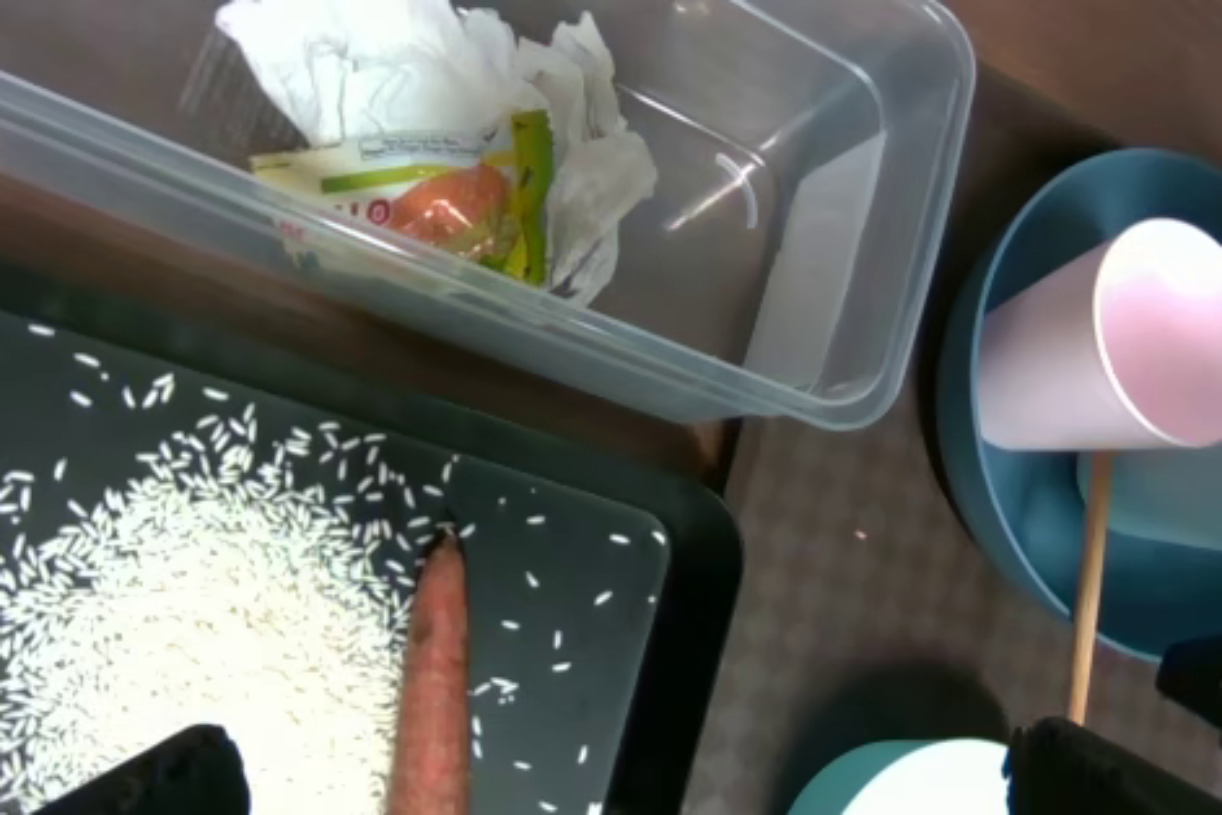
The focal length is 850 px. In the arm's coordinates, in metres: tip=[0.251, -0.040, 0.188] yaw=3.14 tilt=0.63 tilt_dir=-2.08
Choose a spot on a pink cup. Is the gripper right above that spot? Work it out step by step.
Pink cup: at (1124, 346)
Going straight down, the gripper lands at: (428, 621)
Gap right in the picture ≈ 0.224 m
Gap up in the picture ≈ 0.093 m
Picture right, in the arm's axes = (cos(yaw), sin(yaw)) = (cos(3.14), sin(3.14)) = (-1.000, 0.002)
Picture up, in the arm's axes = (-sin(yaw), cos(yaw)) = (-0.002, -1.000)
Move = gap right × picture right + gap up × picture up = 0.224 × (-1.000, 0.002) + 0.093 × (-0.002, -1.000) = (-0.224, -0.093) m
New position = tip + move = (0.251, -0.040) + (-0.224, -0.093) = (0.027, -0.133) m
Length of the move = √((-0.224)² + (-0.093)²) = 0.243 m
Lined up (within 0.02 m)? 0.243 ≥ 0.02, so no
